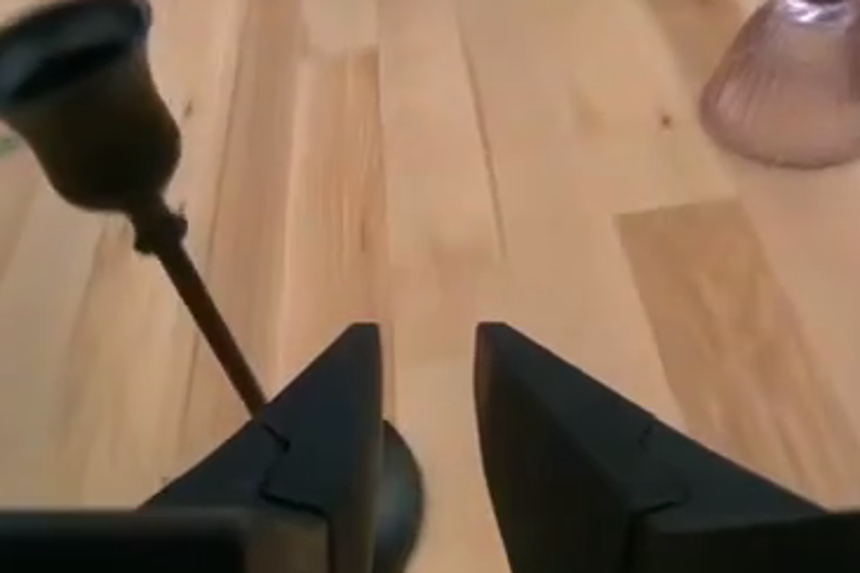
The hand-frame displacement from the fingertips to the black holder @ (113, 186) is 0.054 metres to the left, 0.017 metres up and 0.032 metres forward.
